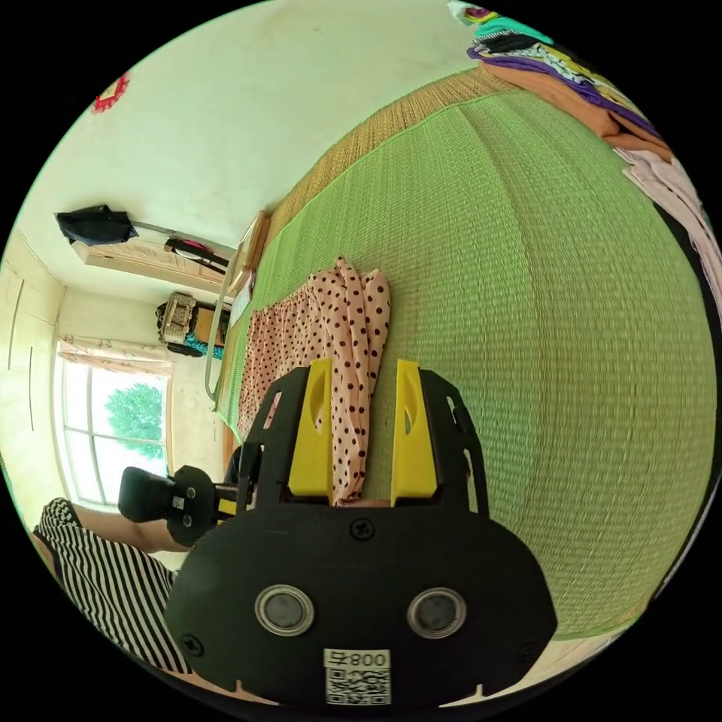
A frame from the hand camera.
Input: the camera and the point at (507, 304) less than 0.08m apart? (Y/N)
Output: N
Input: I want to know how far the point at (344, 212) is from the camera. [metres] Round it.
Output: 0.37m
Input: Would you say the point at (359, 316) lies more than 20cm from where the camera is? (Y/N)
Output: Y
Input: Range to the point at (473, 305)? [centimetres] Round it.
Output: 18cm
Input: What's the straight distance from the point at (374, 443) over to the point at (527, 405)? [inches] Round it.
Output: 7in
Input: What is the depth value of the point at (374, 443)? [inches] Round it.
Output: 9in
